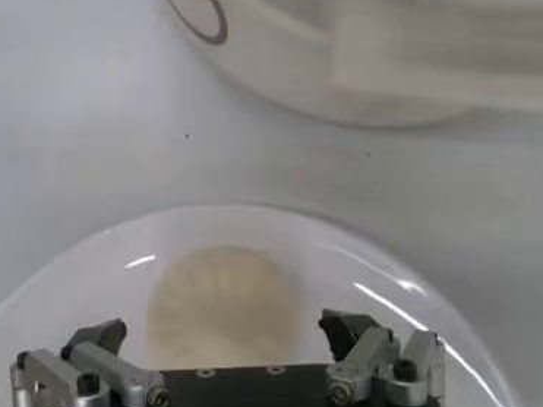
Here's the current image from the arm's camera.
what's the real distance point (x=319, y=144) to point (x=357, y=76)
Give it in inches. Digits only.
5.0

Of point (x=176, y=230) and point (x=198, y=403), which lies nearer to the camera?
point (x=198, y=403)

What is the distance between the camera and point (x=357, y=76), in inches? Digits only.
7.0

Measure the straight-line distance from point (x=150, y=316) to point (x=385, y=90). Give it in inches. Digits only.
6.5

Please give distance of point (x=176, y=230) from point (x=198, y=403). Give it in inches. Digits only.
5.2

